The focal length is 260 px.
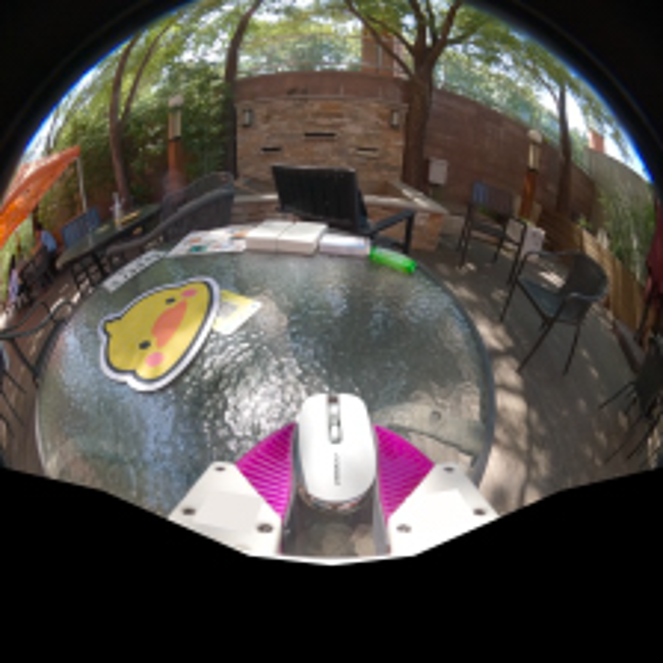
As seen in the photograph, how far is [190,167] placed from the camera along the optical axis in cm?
267.6

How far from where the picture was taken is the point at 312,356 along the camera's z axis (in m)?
0.300

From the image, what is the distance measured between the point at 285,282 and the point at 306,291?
0.148 ft

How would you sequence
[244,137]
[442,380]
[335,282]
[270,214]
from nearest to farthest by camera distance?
[442,380], [335,282], [270,214], [244,137]

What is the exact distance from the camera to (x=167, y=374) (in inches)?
10.19

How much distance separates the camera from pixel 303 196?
101.7 cm

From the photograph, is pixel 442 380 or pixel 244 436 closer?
pixel 244 436

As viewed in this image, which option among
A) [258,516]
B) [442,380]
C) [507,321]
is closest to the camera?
[258,516]

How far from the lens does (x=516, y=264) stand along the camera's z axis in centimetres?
192.4

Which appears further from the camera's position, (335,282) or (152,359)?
(335,282)

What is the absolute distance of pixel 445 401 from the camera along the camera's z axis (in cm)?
25.8

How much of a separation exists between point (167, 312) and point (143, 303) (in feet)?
0.251

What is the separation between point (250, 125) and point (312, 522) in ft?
14.600

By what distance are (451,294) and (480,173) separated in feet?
15.936

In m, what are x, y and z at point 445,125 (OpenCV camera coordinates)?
(1.921, -3.467, 2.966)

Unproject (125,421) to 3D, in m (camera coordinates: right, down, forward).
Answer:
(-0.229, 0.101, 0.203)

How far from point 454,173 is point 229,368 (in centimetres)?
489.7

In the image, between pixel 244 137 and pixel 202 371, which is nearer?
pixel 202 371

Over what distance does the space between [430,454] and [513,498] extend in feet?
3.424

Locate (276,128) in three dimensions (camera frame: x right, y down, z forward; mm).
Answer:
(-839, -3069, 2960)

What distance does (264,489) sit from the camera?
0.084 metres

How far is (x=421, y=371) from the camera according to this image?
0.290 metres

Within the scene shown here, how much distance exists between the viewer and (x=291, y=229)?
0.545m
